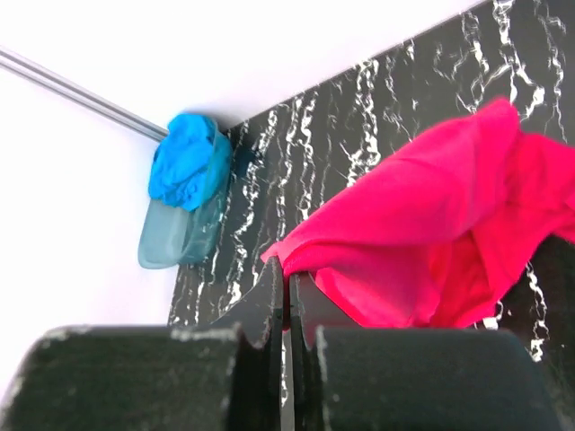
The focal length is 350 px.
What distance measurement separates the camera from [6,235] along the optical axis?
0.668m

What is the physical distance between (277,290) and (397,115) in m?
0.501

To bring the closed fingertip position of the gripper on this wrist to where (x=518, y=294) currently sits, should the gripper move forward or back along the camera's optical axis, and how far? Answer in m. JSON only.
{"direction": "forward", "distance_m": 0.212}

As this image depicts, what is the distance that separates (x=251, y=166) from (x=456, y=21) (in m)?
0.455

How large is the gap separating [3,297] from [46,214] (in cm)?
17.5

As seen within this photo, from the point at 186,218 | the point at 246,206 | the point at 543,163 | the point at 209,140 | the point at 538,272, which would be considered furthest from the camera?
the point at 186,218

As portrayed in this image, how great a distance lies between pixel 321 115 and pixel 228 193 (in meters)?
0.278

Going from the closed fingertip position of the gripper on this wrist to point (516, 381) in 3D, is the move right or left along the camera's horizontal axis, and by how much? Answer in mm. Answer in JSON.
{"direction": "right", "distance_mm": 22}

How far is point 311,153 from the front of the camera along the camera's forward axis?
2.126ft

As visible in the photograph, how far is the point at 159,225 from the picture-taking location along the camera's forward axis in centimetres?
87.9

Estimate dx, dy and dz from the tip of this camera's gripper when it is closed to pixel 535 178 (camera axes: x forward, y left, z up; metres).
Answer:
(0.178, -0.232, 0.058)

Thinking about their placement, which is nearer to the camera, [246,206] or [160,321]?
[246,206]

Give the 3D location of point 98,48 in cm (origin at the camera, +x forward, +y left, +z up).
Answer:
(65.1, 36.1, 31.9)

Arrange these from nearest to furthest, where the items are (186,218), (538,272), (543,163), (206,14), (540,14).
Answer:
(543,163), (538,272), (540,14), (206,14), (186,218)

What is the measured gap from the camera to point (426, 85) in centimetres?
52.0

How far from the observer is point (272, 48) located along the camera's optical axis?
618 mm

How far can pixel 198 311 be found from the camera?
0.743m

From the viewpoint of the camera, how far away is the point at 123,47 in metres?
0.643

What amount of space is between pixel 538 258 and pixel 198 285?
0.627 metres

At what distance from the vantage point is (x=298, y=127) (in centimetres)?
69.7

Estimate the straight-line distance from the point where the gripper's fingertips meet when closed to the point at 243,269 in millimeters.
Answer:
546

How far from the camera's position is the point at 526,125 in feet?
1.332

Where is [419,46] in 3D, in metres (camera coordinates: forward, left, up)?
(0.552, -0.203, 0.274)

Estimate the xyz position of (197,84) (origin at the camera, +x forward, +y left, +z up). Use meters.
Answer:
(0.730, 0.196, 0.280)

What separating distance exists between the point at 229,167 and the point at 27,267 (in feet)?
1.492

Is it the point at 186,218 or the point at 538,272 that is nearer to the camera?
the point at 538,272
